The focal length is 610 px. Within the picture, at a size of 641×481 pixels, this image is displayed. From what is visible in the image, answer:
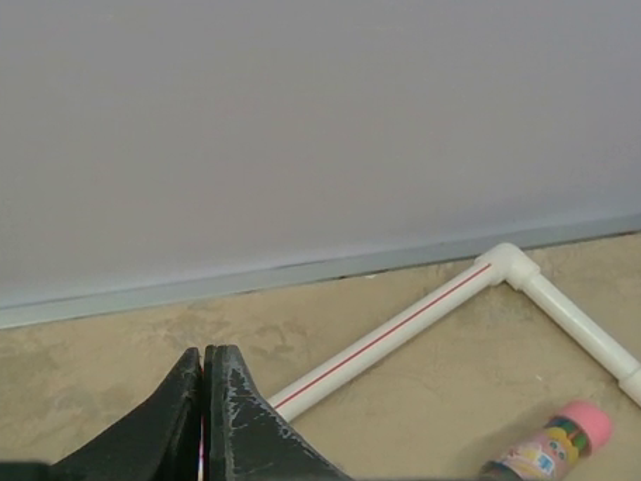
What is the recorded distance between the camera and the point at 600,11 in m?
0.505

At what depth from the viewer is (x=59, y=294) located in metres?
0.538

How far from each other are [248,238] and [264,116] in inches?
5.69

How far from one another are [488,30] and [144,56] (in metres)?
0.260

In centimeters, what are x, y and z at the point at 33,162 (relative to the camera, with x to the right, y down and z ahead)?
(-21.2, -5.8, 42.4)

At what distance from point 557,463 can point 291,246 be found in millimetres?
297

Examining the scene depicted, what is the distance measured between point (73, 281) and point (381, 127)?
0.309 metres

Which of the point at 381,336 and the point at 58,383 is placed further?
the point at 381,336

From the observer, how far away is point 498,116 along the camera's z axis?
0.561m

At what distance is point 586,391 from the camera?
1.944 ft

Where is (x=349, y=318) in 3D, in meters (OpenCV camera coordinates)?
(0.026, 0.076, 0.590)

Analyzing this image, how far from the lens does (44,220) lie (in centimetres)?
47.1

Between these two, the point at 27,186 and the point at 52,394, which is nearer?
the point at 27,186

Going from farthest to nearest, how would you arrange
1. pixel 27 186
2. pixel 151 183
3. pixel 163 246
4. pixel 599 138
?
pixel 599 138
pixel 163 246
pixel 151 183
pixel 27 186

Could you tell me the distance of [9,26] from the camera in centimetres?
34.5

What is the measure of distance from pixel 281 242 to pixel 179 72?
228 mm

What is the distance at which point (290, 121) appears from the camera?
47.9cm

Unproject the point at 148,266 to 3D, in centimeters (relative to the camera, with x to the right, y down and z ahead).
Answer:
(-16.4, 2.5, 55.6)

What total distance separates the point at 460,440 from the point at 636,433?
0.554 ft

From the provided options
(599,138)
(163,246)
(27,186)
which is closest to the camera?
(27,186)

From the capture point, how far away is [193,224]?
1.754 feet

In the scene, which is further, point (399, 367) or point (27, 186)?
point (399, 367)

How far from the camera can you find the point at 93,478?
6.6 cm
